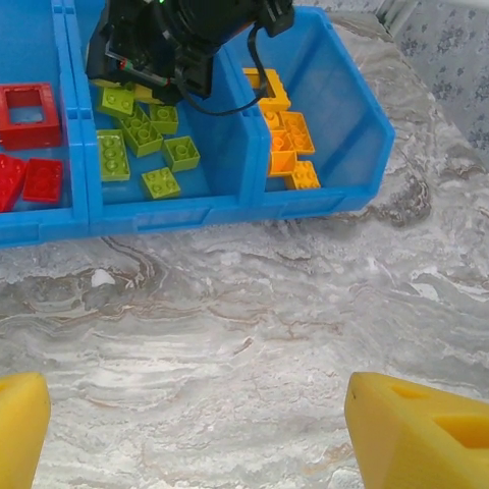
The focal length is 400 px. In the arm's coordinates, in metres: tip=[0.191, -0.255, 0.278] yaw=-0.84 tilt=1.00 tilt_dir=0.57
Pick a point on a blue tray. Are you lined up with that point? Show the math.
Blue tray: pixel (13, 228)
Going straight down, the gripper lands at: (115, 455)
Gap right in the image ≈ -0.104 m
Gap up in the image ≈ 0.161 m
Image right, in the arm's axes = (cos(yaw), sin(yaw)) = (cos(-0.84), sin(-0.84)) = (0.667, -0.745)
Image up, in the arm's axes = (-sin(yaw), cos(yaw)) = (0.745, 0.667)
Move = gap right × image right + gap up × image up = -0.104 × (0.667, -0.745) + 0.161 × (0.745, 0.667) = (0.051, 0.185) m
New position = tip + move = (0.191, -0.255) + (0.051, 0.185) = (0.242, -0.070) m
Length of the move = √(0.051² + 0.185²) = 0.192 m
Lined up (within 0.02 m)? 0.192 ≥ 0.02, so no
